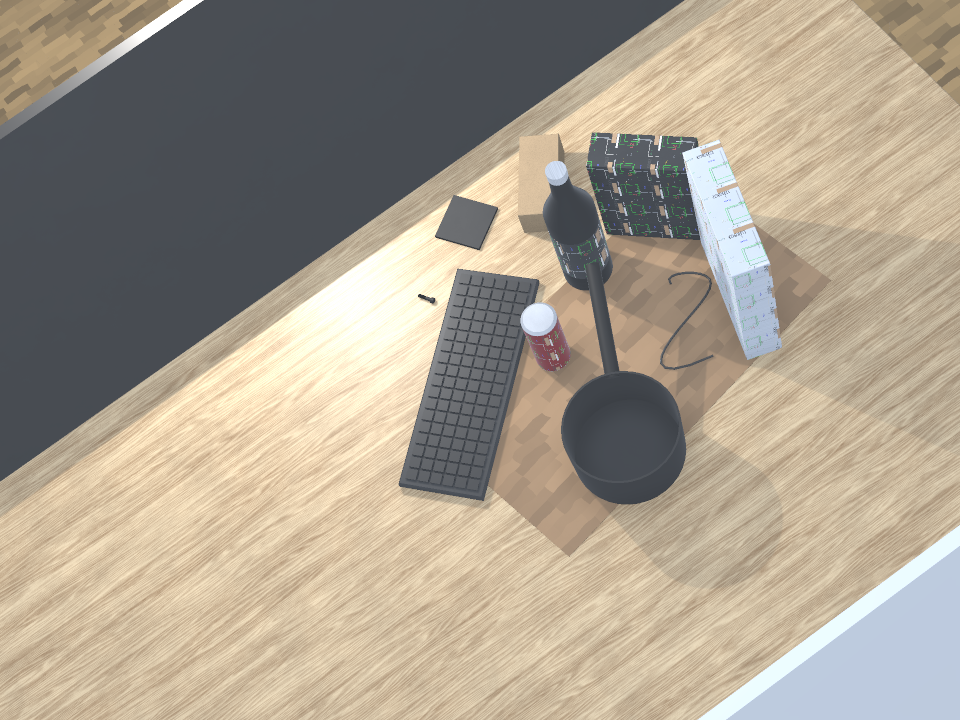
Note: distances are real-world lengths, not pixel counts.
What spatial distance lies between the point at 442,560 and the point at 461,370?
292mm

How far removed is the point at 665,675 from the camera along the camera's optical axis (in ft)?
8.702

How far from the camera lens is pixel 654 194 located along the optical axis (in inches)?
110.39

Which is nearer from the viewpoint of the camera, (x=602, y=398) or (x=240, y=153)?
(x=602, y=398)

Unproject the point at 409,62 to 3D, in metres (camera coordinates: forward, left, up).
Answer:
(3.090, 0.113, 0.476)

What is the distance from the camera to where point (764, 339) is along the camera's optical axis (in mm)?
2772

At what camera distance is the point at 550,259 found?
2952 millimetres

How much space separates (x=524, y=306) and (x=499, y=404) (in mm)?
162

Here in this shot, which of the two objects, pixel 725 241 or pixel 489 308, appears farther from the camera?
pixel 489 308

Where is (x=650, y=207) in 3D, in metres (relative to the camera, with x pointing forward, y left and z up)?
(2.843, -0.251, 0.225)

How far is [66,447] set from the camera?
298.7 centimetres

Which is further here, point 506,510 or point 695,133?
point 695,133

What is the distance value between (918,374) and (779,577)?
360mm

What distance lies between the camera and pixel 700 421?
279.5 cm

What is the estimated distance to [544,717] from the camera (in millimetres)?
2662

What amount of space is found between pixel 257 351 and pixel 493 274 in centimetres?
38.6

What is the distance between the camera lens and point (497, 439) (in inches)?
111.56
